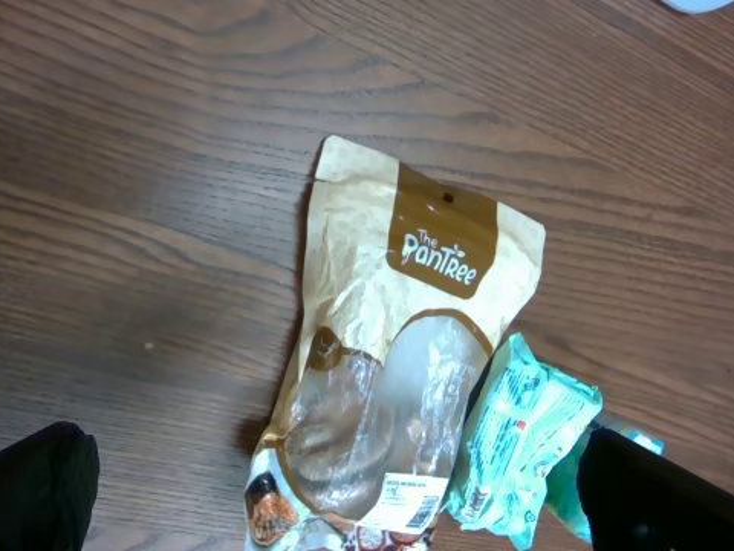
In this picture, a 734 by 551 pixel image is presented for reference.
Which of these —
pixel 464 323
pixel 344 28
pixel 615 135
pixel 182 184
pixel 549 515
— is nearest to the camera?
pixel 182 184

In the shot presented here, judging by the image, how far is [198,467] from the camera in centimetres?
26.5

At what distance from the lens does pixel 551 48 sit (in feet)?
1.023

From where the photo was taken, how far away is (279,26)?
25.1cm

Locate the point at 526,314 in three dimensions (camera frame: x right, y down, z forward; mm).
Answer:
(103, 25, 331)

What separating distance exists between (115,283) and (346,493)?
0.159 m

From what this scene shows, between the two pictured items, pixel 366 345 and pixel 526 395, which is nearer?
pixel 366 345

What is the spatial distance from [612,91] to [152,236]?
29.9cm

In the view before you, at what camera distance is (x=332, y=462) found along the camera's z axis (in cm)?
25.4

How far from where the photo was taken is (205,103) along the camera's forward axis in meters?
0.243

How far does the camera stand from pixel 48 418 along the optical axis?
0.767 ft

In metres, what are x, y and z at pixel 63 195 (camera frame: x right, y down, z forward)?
(-0.144, -0.038, 0.224)

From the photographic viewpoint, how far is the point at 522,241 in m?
0.308

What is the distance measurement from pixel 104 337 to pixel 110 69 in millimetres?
130

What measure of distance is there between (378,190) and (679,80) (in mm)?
241

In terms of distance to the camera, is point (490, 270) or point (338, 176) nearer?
point (338, 176)

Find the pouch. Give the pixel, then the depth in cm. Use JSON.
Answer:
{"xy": [405, 368], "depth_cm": 27.0}

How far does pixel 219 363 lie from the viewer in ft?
0.860
